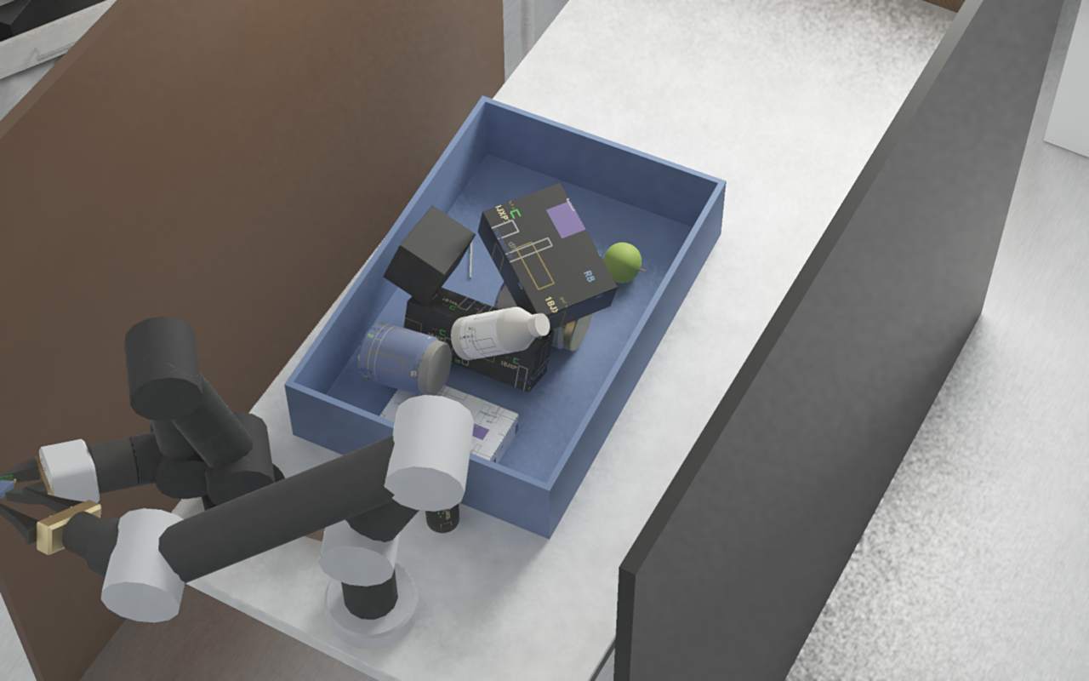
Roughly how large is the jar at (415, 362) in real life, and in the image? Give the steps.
True size ≈ 12.9 cm
Endpoints: (360, 346), (449, 372)
Size in the image = √((449 - 360)² + (372 - 346)²) = 93 px
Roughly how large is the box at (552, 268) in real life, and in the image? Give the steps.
True size ≈ 19.2 cm
Endpoints: (515, 199), (579, 318)
Size in the image = √((579 - 515)² + (318 - 199)²) = 135 px
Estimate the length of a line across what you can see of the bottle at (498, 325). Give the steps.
True size ≈ 5.9 cm
Endpoints: (496, 310), (504, 353)
Size in the image = √((504 - 496)² + (353 - 310)²) = 44 px
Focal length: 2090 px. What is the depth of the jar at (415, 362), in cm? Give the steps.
Depth = focal length × true size / size in the image = 2090 × 12.9 / 93 = 289.9 cm
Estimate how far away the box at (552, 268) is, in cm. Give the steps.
Depth = focal length × true size / size in the image = 2090 × 19.2 / 135 = 297.2 cm
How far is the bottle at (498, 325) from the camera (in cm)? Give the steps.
Depth = focal length × true size / size in the image = 2090 × 5.9 / 44 = 280.2 cm
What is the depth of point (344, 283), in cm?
386.8
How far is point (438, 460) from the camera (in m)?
2.404
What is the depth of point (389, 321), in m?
3.057
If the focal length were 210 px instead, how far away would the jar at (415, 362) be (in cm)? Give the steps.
Depth = focal length × true size / size in the image = 210 × 12.9 / 93 = 29.1 cm
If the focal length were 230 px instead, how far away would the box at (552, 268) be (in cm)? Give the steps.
Depth = focal length × true size / size in the image = 230 × 19.2 / 135 = 32.7 cm
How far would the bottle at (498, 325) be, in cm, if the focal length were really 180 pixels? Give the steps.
Depth = focal length × true size / size in the image = 180 × 5.9 / 44 = 24.1 cm
